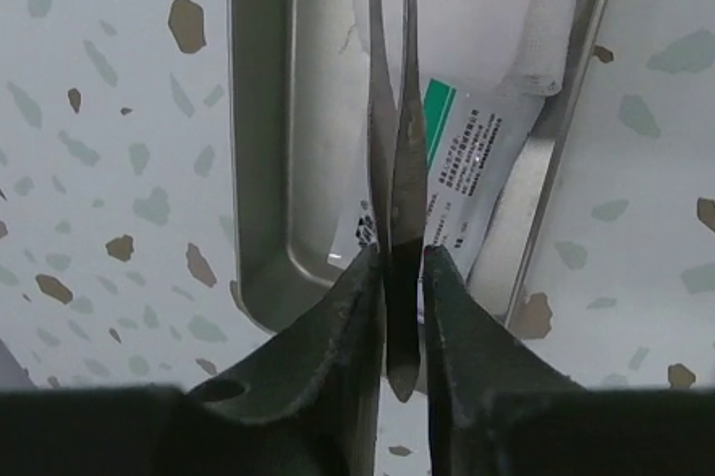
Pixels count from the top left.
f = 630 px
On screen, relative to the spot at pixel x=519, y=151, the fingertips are lower.
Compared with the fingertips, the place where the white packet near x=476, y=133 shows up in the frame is higher.
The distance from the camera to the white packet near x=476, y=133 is 17.4 cm.
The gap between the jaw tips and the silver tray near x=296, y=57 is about 7.4 cm.
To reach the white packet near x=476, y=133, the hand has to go right.
